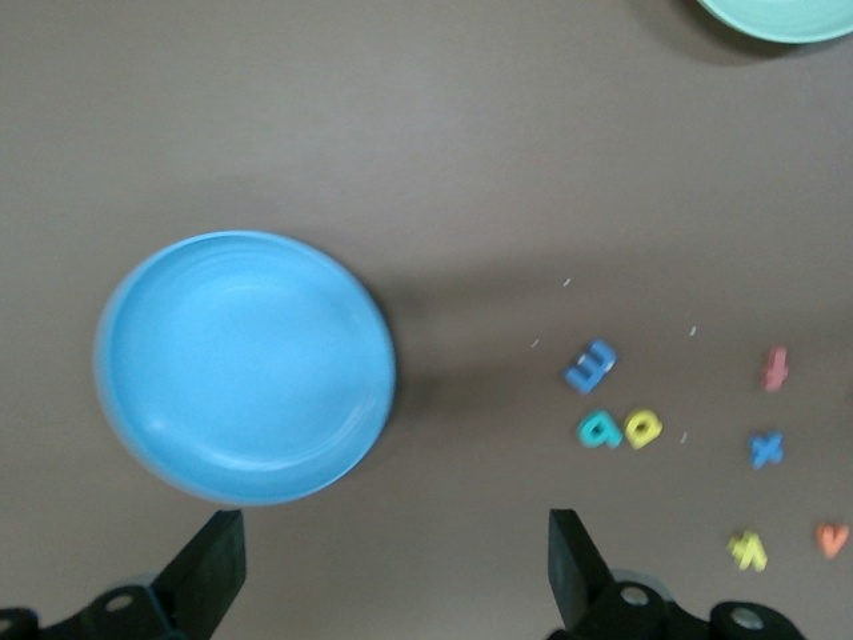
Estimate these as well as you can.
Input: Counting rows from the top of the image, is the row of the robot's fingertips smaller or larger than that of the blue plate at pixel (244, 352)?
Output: Larger.
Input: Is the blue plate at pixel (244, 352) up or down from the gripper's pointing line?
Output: Up.
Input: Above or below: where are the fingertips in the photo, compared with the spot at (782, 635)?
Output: Above.
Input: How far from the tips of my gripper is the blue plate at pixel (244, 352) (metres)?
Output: 0.244 metres.
